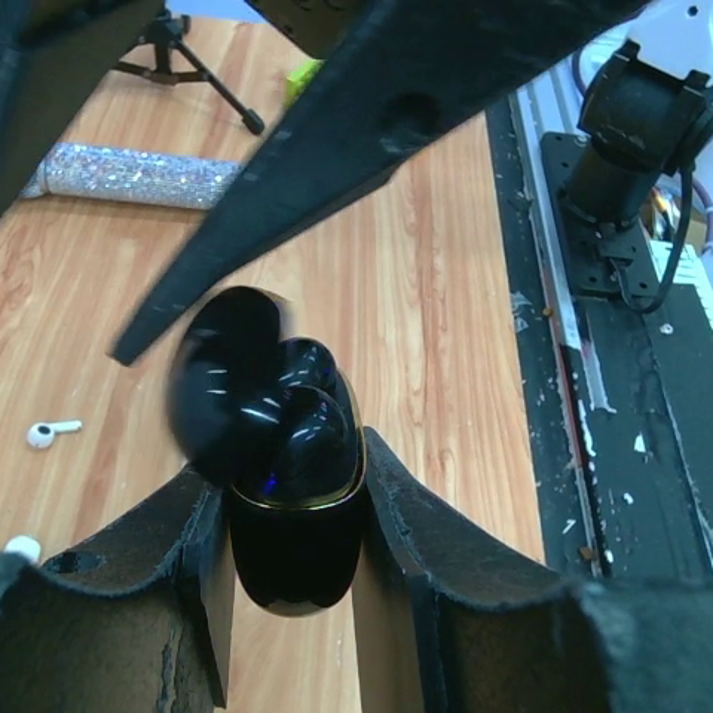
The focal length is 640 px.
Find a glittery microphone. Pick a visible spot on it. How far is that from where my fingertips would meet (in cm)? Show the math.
Where the fingertips would meet: at (298, 437), depth ≈ 14.9 cm
Glittery microphone: at (85, 171), depth ≈ 48.4 cm
Forward = object depth - fingertip depth = 48.4 - 14.9 = 33.5 cm
Right of the fingertips ≈ -16.4 cm
Down from the fingertips ≈ -16.2 cm
Total distance = sqrt(forward^2 + right^2 + down^2) = sqrt(33.5^2 + (-16.4)^2 + (-16.2)^2) = 40.7 cm
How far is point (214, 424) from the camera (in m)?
0.10
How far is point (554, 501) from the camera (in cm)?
41.6
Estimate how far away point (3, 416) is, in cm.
39.9
